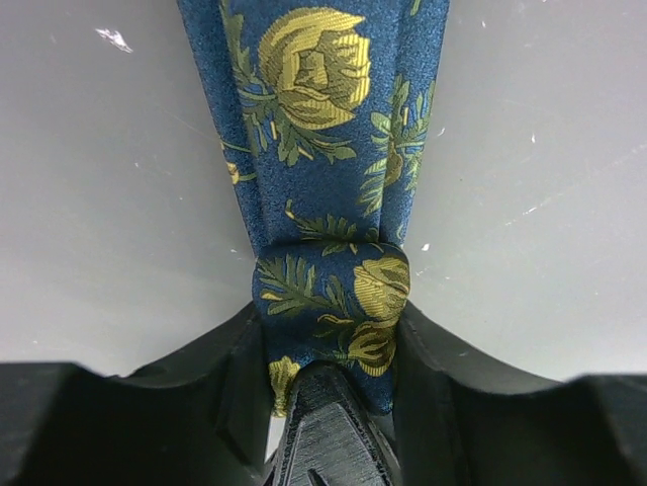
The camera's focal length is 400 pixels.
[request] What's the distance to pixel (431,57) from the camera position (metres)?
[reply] 0.081 metres
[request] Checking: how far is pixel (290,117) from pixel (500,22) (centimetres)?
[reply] 5.0 centimetres
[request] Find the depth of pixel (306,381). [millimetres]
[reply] 117 millimetres
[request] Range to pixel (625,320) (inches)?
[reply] 7.2 inches
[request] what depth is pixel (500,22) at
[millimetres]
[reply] 85 millimetres
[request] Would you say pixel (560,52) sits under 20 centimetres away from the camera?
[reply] yes
